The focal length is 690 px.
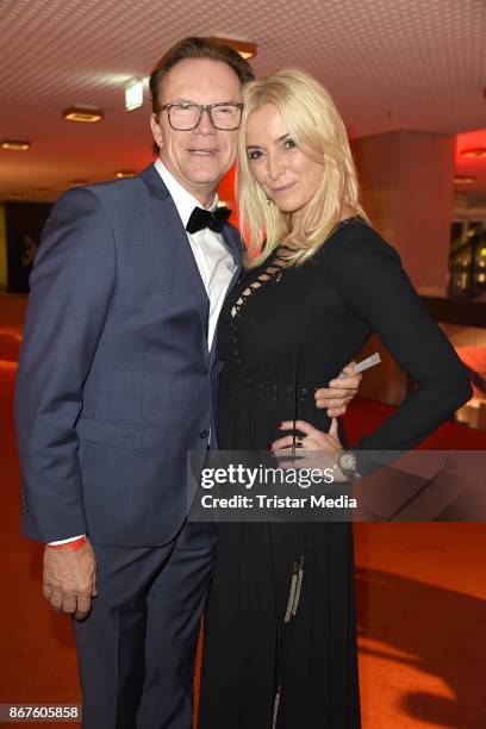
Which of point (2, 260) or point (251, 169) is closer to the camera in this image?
point (251, 169)

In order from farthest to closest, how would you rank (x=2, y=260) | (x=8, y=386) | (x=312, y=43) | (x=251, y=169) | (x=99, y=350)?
(x=2, y=260)
(x=8, y=386)
(x=312, y=43)
(x=251, y=169)
(x=99, y=350)

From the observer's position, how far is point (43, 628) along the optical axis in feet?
10.7

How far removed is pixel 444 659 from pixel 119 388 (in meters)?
2.23

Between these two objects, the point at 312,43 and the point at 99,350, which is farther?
the point at 312,43

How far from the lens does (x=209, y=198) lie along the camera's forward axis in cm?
207

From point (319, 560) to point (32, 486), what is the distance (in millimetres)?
804

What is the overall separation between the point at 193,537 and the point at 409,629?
1841mm

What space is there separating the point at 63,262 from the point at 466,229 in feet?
87.0

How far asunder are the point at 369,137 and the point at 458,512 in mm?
6224

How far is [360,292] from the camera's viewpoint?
1.74 m

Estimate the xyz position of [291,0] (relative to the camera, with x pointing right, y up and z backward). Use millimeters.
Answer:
(297, 2238, -4250)

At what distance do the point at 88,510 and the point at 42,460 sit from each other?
0.26 meters

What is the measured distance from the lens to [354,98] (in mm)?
7074

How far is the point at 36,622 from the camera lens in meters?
3.31

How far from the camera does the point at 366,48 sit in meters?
5.29

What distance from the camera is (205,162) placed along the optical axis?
6.46 feet

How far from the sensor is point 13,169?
51.7ft

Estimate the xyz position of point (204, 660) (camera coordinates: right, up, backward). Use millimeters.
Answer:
(-115, -877, -2047)

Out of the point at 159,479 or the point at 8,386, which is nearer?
the point at 159,479

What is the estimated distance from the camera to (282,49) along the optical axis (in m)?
5.41

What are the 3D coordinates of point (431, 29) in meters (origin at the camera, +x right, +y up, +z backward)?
(1.31, 2.33, -4.79)

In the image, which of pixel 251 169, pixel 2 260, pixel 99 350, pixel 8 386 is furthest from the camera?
pixel 2 260
